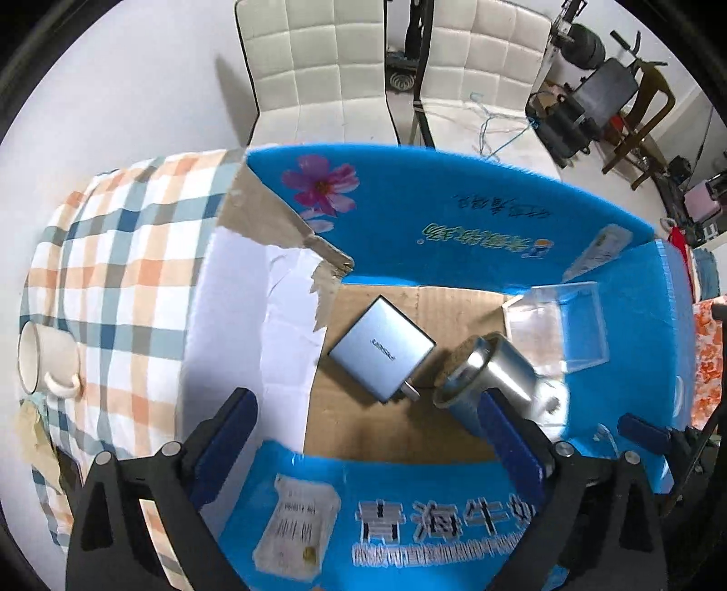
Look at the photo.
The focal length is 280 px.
Where in the image can you see the blue cardboard box? Return JSON. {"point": [455, 218]}
Point to the silver metal cylinder. Return JSON. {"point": [493, 378]}
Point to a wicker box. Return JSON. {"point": null}
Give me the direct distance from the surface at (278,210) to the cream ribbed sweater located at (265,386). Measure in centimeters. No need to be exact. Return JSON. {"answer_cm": null}
